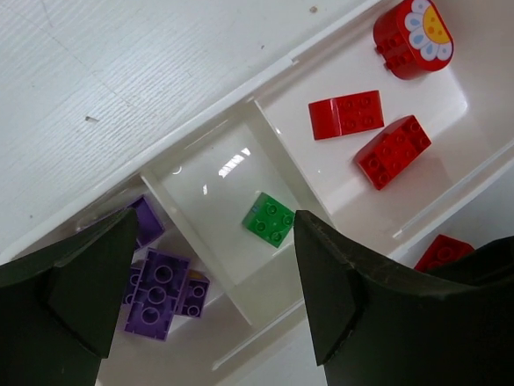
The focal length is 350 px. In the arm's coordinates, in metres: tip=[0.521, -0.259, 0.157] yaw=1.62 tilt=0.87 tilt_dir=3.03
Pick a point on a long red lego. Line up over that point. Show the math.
Long red lego: at (446, 250)
Where the gripper would land: (191, 194)
Error right in the picture ≈ 0.229 m
Error up in the picture ≈ -0.053 m
Picture right, in the arm's axes = (cos(yaw), sin(yaw)) = (cos(1.62), sin(1.62)) = (-0.049, 0.999)
Picture up, in the arm's axes = (-sin(yaw), cos(yaw)) = (-0.999, -0.049)
Move = error right × picture right + error up × picture up = 0.229 × (-0.049, 0.999) + (-0.053) × (-0.999, -0.049) = (0.042, 0.231) m
Goal = tip + move = (0.521, -0.259) + (0.042, 0.231) = (0.563, -0.028) m
Distance to move = √(0.042² + 0.231²) = 0.235 m
Lined up before moving (within 0.02 m)? 0.235 ≥ 0.02, so no
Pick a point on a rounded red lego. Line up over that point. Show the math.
Rounded red lego: at (413, 39)
Where the gripper would land: (191, 194)
Error right in the picture ≈ 0.173 m
Error up in the picture ≈ 0.124 m
Picture right, in the arm's axes = (cos(yaw), sin(yaw)) = (cos(1.62), sin(1.62)) = (-0.049, 0.999)
Picture up, in the arm's axes = (-sin(yaw), cos(yaw)) = (-0.999, -0.049)
Move = error right × picture right + error up × picture up = 0.173 × (-0.049, 0.999) + 0.124 × (-0.999, -0.049) = (-0.132, 0.167) m
Goal = tip + move = (0.521, -0.259) + (-0.132, 0.167) = (0.389, -0.092) m
Distance to move = √((-0.132)² + 0.167²) = 0.213 m
Lined up before moving (within 0.02 m)? 0.213 ≥ 0.02, so no
